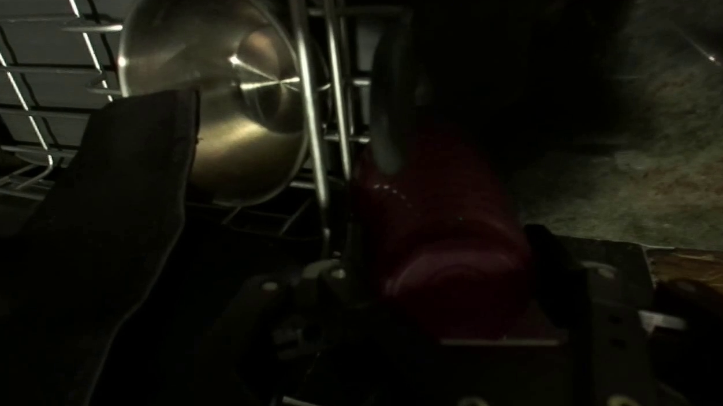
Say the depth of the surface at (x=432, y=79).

0.21 m

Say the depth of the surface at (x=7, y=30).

0.28 m

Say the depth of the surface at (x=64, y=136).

0.32 m

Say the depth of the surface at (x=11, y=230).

0.26 m

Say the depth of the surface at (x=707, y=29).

0.19 m

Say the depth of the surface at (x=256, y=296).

0.11 m

